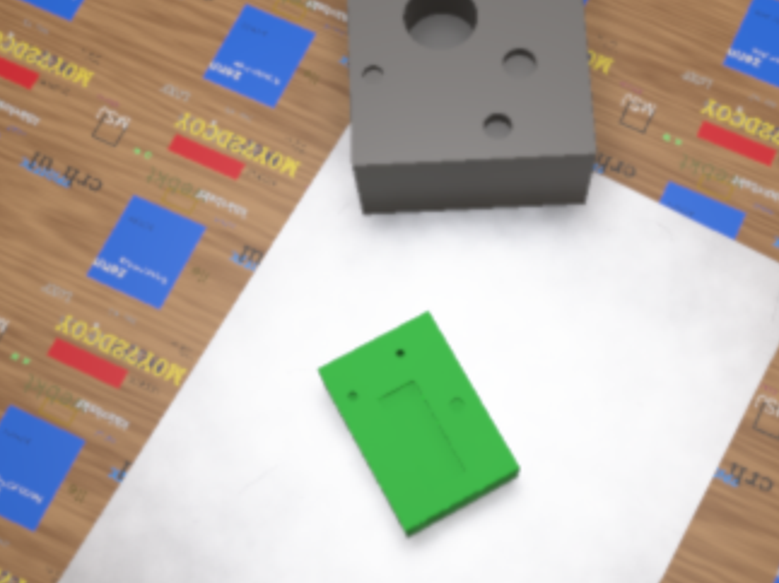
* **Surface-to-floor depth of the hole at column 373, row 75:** 0.2 inches
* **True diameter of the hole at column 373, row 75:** 0.5 inches
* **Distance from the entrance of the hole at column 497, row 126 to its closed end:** 0.4 inches
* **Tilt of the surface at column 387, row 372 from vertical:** 90°
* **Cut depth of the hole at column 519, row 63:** 0.3 inches
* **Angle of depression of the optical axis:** 70°
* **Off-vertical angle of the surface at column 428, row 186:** 0°
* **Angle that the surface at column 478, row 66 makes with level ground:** 0°
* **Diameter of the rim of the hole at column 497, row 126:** 0.7 inches
